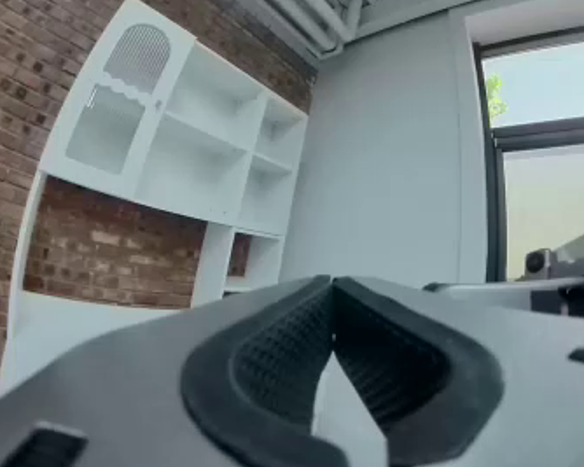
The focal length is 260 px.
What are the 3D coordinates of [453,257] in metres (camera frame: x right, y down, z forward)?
(0.691, 0.140, 1.049)

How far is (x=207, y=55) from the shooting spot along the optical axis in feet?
2.96

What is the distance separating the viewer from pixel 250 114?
3.784ft

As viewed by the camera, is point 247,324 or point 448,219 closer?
point 247,324

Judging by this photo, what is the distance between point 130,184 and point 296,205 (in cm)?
106.4

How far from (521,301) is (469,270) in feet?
3.59

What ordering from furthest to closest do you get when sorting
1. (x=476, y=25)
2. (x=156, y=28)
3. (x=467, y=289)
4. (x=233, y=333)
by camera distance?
(x=476, y=25) > (x=156, y=28) > (x=467, y=289) > (x=233, y=333)

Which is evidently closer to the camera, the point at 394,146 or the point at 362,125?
the point at 394,146

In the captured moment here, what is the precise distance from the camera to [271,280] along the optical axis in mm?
1343

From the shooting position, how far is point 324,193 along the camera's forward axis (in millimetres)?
1570

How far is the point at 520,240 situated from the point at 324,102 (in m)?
1.51

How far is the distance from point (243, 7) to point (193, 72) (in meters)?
0.70

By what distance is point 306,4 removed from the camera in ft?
4.11

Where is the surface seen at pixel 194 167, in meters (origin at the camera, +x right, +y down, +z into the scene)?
(-0.459, -0.291, 1.194)

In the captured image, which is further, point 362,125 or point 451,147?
point 362,125

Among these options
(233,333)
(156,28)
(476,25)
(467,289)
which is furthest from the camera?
(476,25)

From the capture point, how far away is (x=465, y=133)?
1.02 m

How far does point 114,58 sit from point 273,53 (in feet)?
3.73

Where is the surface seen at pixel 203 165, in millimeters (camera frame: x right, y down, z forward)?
(-428, -309, 1225)

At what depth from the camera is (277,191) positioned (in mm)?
1347

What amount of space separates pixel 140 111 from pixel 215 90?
52.3 cm

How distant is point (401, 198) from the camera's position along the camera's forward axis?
123.6cm

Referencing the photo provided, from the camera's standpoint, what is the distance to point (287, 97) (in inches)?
63.60
